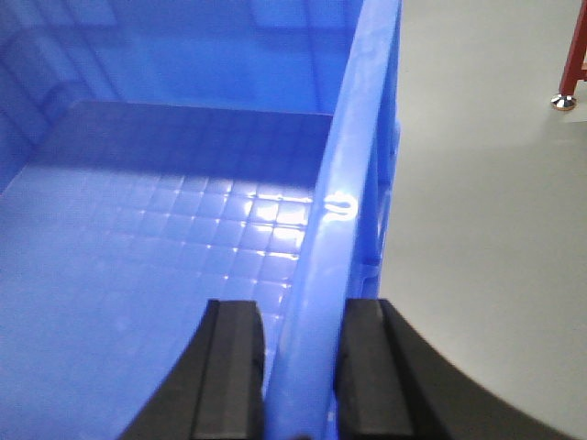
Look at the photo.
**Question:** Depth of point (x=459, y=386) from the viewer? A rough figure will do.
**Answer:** Estimated at 76 mm.

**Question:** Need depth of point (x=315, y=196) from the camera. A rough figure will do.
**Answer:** Looks like 133 mm.

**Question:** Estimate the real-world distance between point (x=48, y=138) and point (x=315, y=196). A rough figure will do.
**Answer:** Close to 358 mm.

